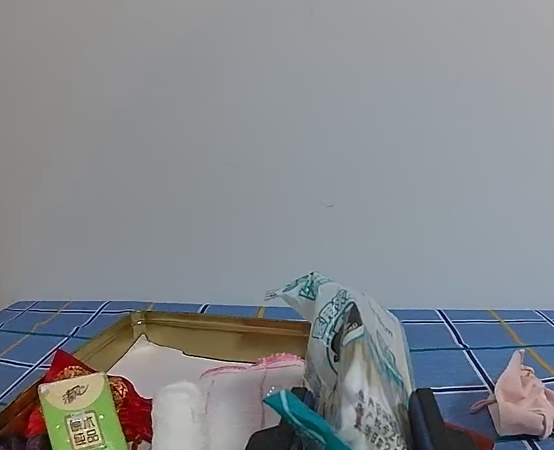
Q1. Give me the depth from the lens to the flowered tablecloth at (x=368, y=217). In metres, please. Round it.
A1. Flowered tablecloth not found

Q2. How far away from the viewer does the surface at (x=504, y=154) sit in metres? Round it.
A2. 0.44 meters

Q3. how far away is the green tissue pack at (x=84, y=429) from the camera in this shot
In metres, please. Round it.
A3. 0.17 meters

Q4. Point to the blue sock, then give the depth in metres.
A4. No blue sock in view

